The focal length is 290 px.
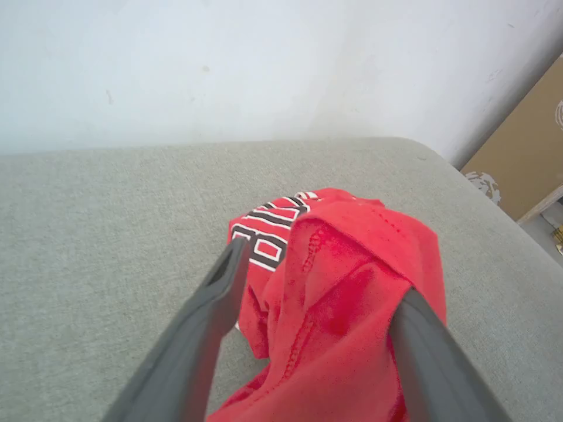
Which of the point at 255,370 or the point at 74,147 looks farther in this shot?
the point at 74,147

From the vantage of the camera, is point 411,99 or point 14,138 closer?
point 14,138

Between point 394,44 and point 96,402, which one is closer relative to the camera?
point 96,402

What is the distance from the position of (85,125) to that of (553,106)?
1.054 meters

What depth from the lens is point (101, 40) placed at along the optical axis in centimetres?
34.8

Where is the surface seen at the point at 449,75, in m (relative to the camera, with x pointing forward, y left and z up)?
(0.619, -0.388, 0.316)

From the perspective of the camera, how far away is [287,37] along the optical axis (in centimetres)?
42.2

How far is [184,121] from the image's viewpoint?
1.538 ft

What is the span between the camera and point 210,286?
84mm

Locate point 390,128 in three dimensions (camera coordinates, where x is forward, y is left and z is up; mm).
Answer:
(686, -269, 205)

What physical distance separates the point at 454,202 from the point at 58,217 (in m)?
0.486

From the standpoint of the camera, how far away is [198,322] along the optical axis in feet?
0.239

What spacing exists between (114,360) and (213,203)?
150mm

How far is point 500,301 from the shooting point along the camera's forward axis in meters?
0.302

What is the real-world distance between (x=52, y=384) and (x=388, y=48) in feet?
1.985

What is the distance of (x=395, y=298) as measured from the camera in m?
0.074

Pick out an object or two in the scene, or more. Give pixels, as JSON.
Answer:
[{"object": "garment", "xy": [347, 246]}]

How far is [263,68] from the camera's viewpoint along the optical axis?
448 millimetres
